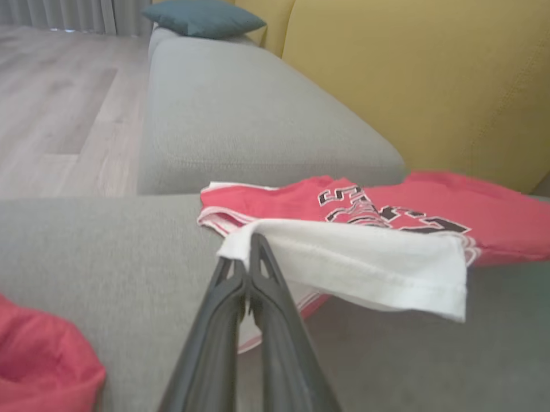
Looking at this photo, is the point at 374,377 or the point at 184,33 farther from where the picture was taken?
point at 184,33
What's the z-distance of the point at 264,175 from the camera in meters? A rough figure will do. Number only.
0.51
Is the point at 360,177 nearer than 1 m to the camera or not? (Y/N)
Y.
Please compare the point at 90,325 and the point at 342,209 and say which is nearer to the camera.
point at 90,325
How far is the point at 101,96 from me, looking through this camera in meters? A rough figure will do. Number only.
1.44
